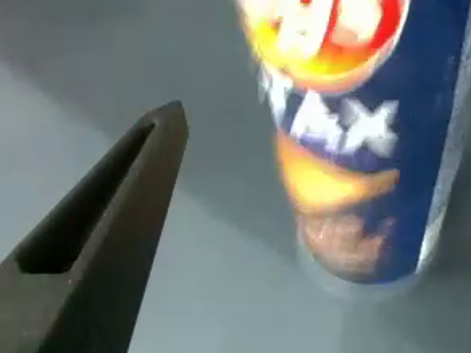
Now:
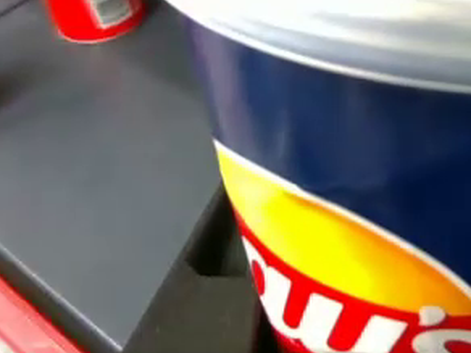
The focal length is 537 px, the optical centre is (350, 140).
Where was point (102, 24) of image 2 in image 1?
out of view
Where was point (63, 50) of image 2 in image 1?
out of view
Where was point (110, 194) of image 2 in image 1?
out of view
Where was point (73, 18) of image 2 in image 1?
out of view
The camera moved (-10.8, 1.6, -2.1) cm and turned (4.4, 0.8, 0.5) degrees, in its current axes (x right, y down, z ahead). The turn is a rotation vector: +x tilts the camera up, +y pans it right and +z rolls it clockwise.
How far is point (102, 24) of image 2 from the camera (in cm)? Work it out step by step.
In image 1: out of view, so can't triangulate
Depth ≈ 36.8 cm
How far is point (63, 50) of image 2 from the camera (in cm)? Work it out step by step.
In image 1: out of view, so can't triangulate
Depth ≈ 37.2 cm
